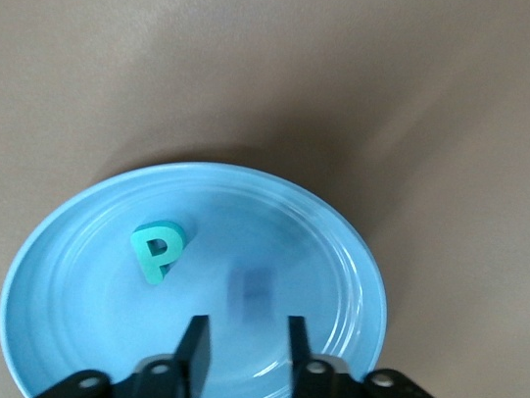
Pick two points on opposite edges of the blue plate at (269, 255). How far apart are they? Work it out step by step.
Actual span: about 18.7 cm
Opposite edges: (11, 265), (385, 317)
Span in the image = sqrt((385 - 11)^2 + (317 - 265)^2) = 378 px
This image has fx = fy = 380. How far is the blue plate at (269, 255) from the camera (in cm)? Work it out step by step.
Distance = focal length * actual span / span in the image = 380 * 18.7 / 378 = 18.8 cm
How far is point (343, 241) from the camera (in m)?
0.19
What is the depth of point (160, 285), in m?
0.21
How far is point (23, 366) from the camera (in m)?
0.20
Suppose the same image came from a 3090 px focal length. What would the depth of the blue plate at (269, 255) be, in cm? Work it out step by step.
Distance = focal length * actual span / span in the image = 3090 * 18.7 / 378 = 152.9 cm
